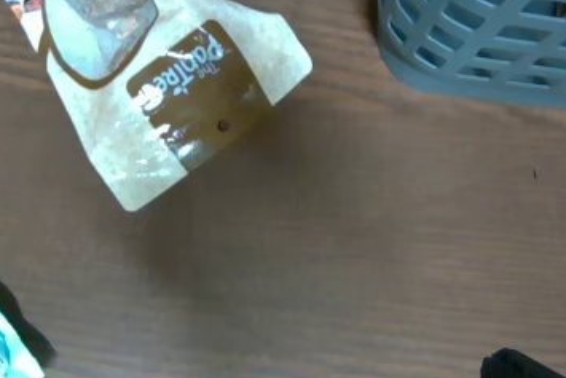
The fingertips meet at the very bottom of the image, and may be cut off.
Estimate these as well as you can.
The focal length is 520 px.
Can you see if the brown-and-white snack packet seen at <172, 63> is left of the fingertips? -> Yes
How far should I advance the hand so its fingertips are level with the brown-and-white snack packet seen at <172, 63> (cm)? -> 23.7 cm
